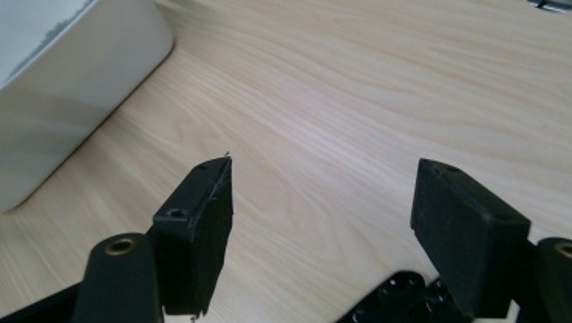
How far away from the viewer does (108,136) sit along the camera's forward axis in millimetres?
346

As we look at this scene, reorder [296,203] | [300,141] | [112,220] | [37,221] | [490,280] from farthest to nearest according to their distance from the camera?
[37,221], [112,220], [300,141], [296,203], [490,280]

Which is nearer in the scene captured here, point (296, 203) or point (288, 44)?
point (296, 203)

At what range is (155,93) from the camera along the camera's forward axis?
1.165ft

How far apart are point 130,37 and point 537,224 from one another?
363mm

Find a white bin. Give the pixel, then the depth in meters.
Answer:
(39, 87), 0.282 meters

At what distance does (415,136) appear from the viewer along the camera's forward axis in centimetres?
24.9

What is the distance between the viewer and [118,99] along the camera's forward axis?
351 millimetres

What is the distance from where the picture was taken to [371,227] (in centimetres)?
22.9

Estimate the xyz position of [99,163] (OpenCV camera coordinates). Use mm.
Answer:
(-184, 1, 333)

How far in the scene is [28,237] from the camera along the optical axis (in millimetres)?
316

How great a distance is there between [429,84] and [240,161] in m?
0.166

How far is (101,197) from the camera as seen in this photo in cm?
31.3

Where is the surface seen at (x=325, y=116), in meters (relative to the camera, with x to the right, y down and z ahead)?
(0.033, -0.038, 0.280)

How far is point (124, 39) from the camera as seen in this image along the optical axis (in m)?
0.320

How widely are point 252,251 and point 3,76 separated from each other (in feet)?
1.328

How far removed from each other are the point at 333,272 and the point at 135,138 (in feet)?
0.765

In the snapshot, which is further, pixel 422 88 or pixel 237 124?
pixel 237 124
